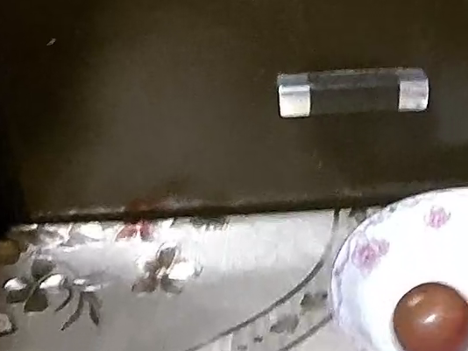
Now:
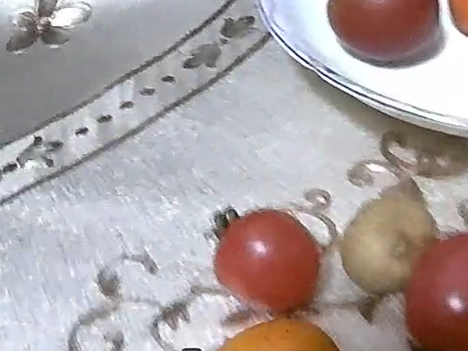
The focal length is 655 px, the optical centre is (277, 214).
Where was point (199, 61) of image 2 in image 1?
[282, 327]
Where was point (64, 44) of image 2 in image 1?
[178, 294]
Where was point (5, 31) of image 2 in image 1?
[131, 274]
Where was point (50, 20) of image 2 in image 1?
[168, 272]
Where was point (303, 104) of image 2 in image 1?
out of view
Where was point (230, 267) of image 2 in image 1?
out of view
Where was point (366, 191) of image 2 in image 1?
out of view
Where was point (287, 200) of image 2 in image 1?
out of view
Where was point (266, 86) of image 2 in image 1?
out of view
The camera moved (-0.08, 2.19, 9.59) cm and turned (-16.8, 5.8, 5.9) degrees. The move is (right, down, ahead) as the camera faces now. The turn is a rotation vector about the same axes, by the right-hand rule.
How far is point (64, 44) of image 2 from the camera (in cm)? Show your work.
Match in image 1: (178, 294)
Lens distortion: too large to triangulate
Estimated depth ~ 28.2 cm
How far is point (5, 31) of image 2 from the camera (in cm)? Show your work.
Match in image 1: (131, 274)
Lens distortion: too large to triangulate
Estimated depth ~ 29.1 cm
